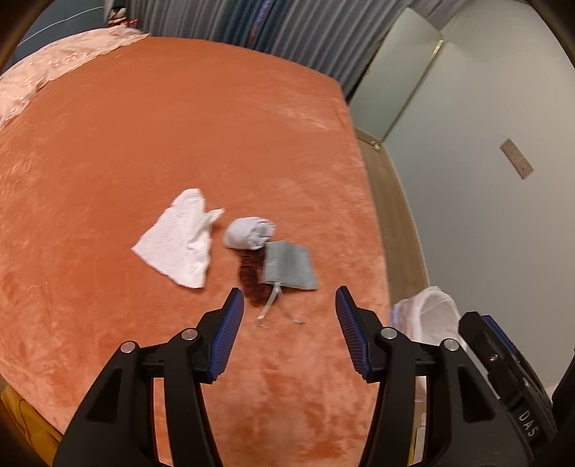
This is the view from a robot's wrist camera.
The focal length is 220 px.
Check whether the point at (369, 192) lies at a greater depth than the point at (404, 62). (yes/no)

No.

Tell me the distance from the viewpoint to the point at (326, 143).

Approx. 60.1 centimeters.

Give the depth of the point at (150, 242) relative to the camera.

Approx. 28.1 centimeters.

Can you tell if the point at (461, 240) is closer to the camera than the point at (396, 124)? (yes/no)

Yes.

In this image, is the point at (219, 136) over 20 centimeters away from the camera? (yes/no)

Yes.

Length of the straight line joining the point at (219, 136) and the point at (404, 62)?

Approx. 191.5 centimeters.

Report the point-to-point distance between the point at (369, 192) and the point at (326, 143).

Approx. 18.6 centimeters.

